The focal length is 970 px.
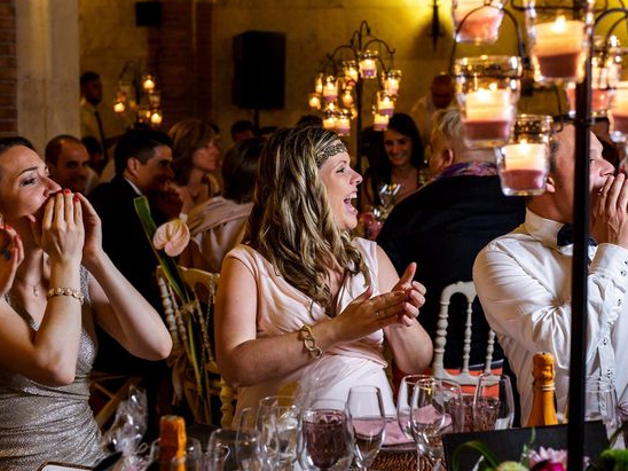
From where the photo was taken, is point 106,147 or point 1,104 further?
point 106,147

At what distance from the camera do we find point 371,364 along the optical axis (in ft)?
9.00

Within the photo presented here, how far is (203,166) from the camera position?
5856 millimetres

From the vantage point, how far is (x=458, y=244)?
3718mm

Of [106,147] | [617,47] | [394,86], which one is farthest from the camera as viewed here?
[106,147]

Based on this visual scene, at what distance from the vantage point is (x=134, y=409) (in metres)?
1.72

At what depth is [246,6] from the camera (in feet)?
39.0

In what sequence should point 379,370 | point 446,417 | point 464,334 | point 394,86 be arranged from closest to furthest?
point 446,417 < point 379,370 < point 464,334 < point 394,86

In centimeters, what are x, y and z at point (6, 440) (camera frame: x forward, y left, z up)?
(239, 76, -51)

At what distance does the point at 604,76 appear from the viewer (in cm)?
141

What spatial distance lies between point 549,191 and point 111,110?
11573 millimetres

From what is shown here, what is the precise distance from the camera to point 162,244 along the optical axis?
3.82 metres

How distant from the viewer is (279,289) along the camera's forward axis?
2715mm

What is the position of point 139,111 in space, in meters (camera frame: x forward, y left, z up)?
(12.05, 2.17, 1.54)

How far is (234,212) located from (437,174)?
1.03 metres

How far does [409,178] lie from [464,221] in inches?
100

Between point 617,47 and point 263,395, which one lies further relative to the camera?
point 263,395

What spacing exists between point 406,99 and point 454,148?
744cm

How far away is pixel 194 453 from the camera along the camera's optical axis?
4.80ft

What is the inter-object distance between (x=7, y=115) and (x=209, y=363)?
2.35 m

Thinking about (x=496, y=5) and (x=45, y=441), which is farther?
(x=45, y=441)

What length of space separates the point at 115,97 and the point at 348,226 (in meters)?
11.0

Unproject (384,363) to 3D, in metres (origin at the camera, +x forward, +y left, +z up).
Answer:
(2.79, -0.20, -0.37)
